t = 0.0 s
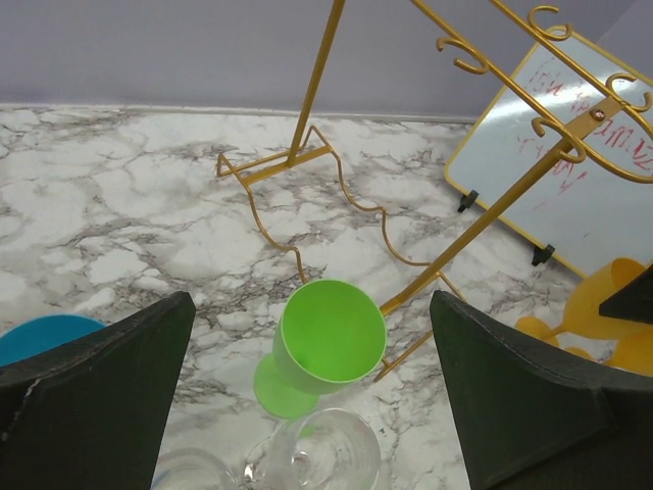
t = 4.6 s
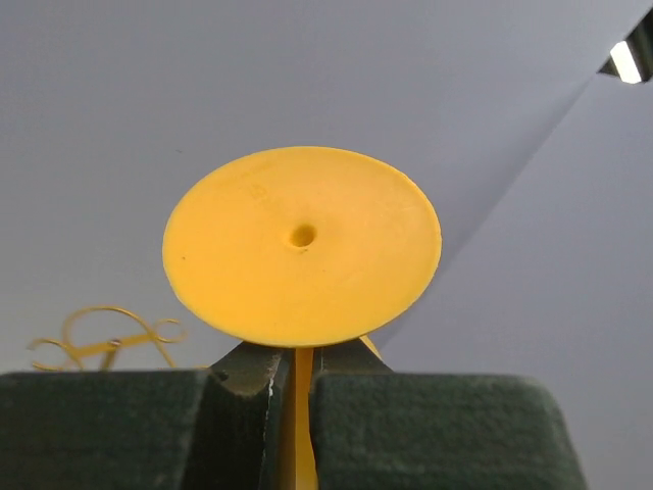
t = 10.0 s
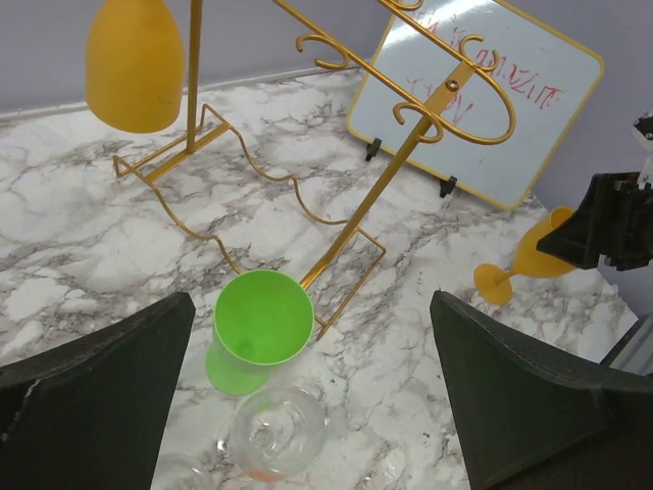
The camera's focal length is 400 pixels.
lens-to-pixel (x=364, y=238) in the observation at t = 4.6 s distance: 10.2 cm
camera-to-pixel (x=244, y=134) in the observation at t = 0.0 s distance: 61.2 cm
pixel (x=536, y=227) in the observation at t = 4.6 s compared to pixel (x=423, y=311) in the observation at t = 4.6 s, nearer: Pixel (x=536, y=227) in the observation at t = 4.6 s
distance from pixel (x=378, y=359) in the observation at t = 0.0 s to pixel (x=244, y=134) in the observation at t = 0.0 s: 44.0 cm
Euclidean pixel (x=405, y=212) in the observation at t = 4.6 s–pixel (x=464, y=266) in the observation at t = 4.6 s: 79.8 cm
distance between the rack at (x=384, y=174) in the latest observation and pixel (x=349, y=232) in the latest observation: 10.4 cm
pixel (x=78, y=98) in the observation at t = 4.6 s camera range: 39.8 cm
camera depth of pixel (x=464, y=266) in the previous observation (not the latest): 85.5 cm
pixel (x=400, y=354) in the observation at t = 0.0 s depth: 49.6 cm
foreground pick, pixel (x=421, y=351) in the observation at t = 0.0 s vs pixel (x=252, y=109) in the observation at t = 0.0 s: Pixel (x=421, y=351) in the observation at t = 0.0 s
